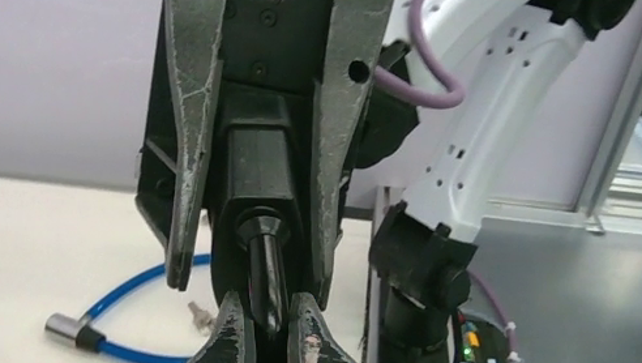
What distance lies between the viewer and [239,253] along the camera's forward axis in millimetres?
138

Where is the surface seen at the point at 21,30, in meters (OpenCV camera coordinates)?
(-0.423, -0.212, 0.786)

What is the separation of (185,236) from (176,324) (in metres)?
0.469

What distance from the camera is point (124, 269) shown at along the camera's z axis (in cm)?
64.7

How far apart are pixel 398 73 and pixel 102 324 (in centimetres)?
41.2

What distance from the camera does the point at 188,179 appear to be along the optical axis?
15.1cm

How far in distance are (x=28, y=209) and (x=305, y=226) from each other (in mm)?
707

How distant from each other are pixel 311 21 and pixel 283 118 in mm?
54

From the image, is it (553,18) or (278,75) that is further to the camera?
(553,18)

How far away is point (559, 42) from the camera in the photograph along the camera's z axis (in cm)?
45.8

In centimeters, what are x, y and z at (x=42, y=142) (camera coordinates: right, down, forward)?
(-44.3, -6.1, 87.3)

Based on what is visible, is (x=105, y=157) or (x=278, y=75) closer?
(x=278, y=75)

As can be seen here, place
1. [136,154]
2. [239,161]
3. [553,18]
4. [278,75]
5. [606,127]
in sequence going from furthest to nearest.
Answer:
[136,154] > [606,127] > [553,18] > [278,75] > [239,161]

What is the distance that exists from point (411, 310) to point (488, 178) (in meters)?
0.141

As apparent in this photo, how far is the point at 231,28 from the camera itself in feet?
0.663

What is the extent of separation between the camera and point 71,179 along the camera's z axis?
0.893 meters

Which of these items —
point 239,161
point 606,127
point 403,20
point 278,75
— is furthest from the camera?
point 606,127

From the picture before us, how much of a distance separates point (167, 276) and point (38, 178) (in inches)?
34.14

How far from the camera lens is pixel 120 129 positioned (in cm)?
84.7

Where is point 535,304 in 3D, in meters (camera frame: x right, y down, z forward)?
(0.243, 0.141, 0.646)

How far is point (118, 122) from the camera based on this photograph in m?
0.838

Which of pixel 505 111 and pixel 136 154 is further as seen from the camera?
pixel 136 154

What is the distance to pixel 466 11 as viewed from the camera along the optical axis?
1.253 feet
